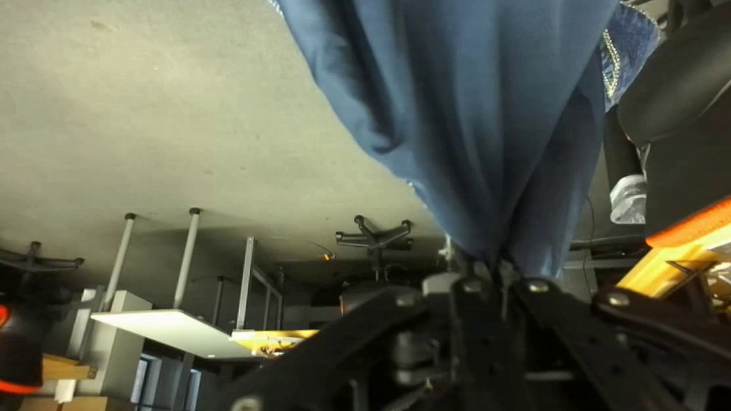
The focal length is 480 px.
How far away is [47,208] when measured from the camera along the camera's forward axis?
323.0 centimetres

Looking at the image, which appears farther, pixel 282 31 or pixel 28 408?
pixel 28 408

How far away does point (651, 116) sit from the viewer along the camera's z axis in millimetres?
1219

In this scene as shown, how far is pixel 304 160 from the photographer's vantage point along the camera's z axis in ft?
8.656

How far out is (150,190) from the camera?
2992 mm

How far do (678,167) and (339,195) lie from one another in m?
2.027

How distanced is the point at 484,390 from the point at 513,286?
0.053 meters

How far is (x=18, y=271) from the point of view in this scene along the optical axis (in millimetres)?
3778

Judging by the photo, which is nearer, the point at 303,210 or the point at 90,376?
the point at 303,210

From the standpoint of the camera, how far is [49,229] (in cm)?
349.4

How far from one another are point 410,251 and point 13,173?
2546 millimetres

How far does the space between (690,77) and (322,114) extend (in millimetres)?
1547

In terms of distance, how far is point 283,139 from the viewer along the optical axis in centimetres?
249.0

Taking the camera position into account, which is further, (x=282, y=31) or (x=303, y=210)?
(x=303, y=210)

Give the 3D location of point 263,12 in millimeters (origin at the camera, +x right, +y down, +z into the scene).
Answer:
(-381, -727, 1825)

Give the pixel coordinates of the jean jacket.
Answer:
(448, 85)

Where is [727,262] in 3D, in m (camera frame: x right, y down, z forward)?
(0.909, 0.143, 1.175)

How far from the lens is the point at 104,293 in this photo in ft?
13.608
